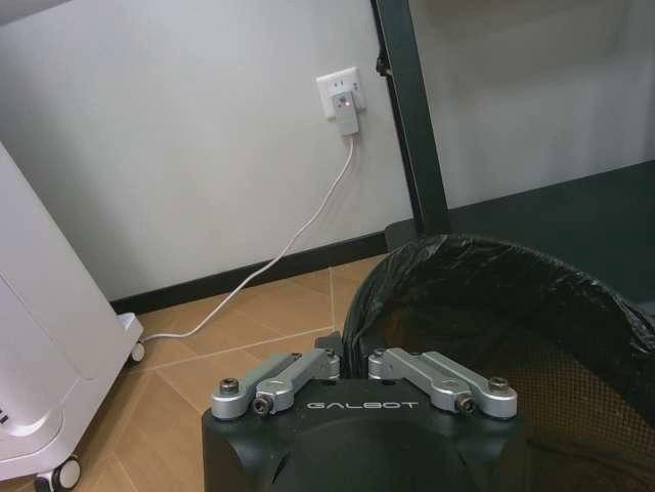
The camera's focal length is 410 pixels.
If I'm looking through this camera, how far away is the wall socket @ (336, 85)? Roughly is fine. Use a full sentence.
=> The wall socket @ (336, 85) lies at roughly 32 in from the camera.
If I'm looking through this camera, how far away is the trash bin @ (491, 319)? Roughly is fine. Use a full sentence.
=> The trash bin @ (491, 319) lies at roughly 12 in from the camera.
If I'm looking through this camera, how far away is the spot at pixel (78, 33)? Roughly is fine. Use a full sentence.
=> The spot at pixel (78, 33) lies at roughly 30 in from the camera.
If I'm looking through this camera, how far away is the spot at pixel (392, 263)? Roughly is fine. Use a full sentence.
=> The spot at pixel (392, 263) lies at roughly 10 in from the camera.
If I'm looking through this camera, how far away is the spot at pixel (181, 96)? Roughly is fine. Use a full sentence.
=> The spot at pixel (181, 96) lies at roughly 32 in from the camera.
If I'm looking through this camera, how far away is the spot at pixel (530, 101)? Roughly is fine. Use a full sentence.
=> The spot at pixel (530, 101) lies at roughly 33 in from the camera.
